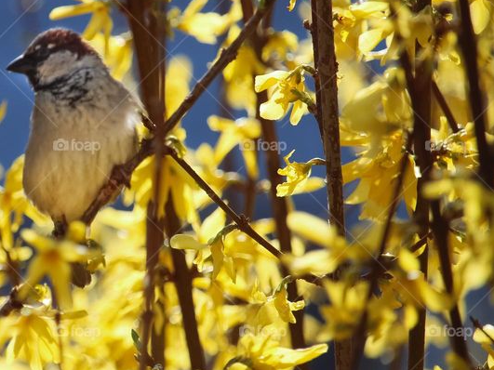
The bird has a width of 60 millimetres.
From where the picture was taken, the bird is about 684 millimetres away.
